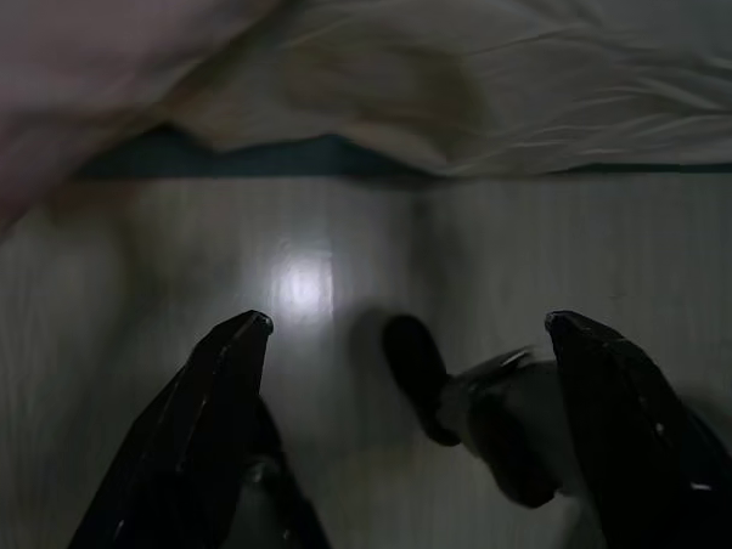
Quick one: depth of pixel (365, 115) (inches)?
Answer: roughly 13.7 in
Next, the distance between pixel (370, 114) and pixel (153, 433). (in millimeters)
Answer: roughly 306 mm
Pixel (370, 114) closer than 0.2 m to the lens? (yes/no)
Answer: no
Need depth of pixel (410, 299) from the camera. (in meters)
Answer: roughly 0.654 m
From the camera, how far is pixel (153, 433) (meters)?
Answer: roughly 0.072 m
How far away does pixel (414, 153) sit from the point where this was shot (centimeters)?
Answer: roughly 39.9 cm
